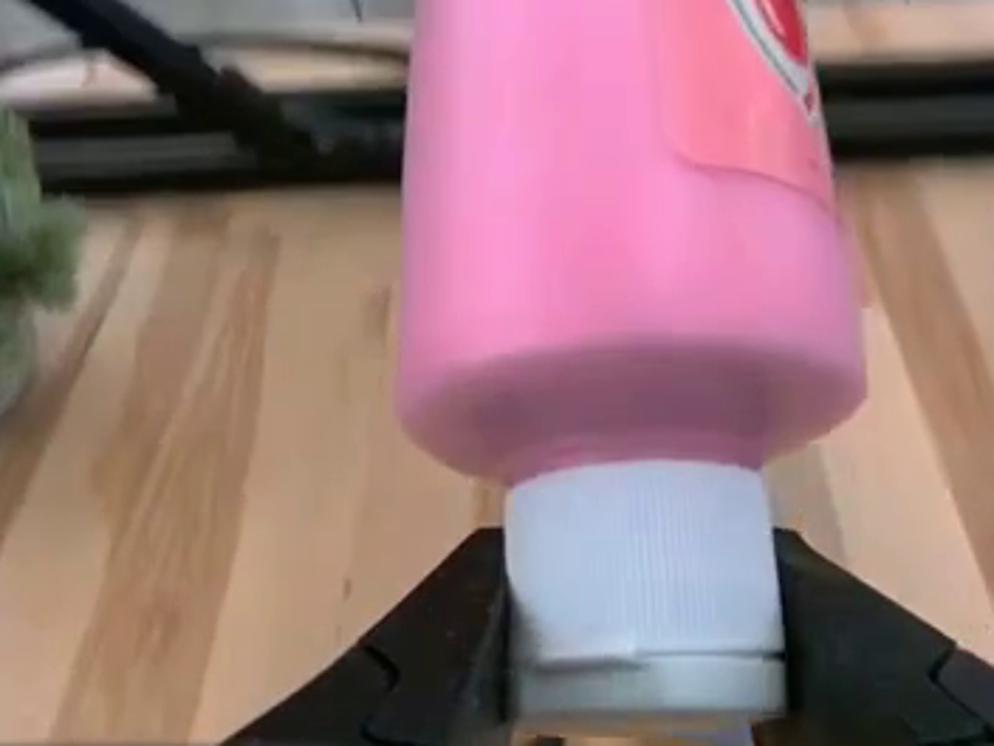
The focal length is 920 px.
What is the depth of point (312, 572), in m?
0.32
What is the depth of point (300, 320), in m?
0.41
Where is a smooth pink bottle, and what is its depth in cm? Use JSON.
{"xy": [633, 354], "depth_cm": 8.7}
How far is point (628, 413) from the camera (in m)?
0.09
